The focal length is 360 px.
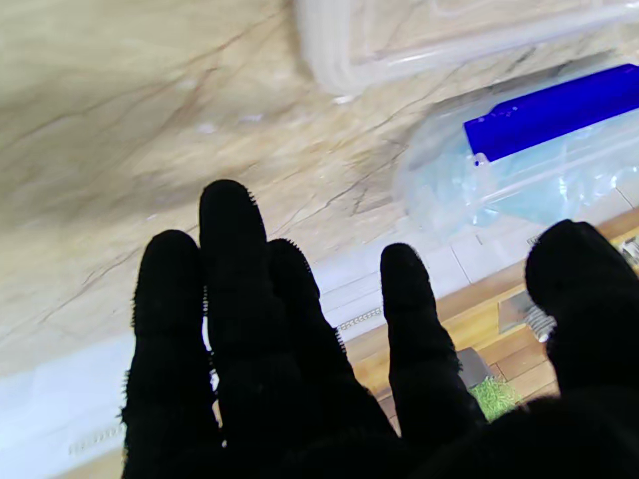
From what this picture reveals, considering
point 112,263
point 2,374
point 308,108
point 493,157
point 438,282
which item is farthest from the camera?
point 438,282

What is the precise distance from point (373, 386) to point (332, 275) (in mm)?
167

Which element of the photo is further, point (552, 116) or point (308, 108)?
point (552, 116)

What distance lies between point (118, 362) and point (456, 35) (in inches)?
20.40

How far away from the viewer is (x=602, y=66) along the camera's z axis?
0.244m

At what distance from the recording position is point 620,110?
21.7 centimetres

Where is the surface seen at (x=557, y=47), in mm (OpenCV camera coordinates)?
(139, -112, 201)

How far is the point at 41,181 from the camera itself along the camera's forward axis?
160 millimetres

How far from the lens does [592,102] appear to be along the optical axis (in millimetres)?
217

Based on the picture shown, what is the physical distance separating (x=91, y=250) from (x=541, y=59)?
29.7 cm

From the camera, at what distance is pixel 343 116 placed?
0.627ft

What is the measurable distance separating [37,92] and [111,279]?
0.199 meters

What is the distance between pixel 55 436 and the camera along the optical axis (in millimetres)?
455

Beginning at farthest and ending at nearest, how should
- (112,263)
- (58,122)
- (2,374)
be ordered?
(2,374), (112,263), (58,122)

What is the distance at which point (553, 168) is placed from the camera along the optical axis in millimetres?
224

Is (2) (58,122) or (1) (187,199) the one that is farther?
(1) (187,199)

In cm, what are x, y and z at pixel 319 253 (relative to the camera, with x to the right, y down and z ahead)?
(0.2, 1.8, 47.0)

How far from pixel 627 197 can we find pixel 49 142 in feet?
2.722

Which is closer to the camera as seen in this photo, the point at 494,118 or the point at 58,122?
the point at 58,122

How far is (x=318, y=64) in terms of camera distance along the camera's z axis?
150 mm

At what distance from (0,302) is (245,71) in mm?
242

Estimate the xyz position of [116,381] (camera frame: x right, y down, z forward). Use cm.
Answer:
(-25.7, 18.1, 47.9)

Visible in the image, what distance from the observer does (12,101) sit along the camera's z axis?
0.396ft
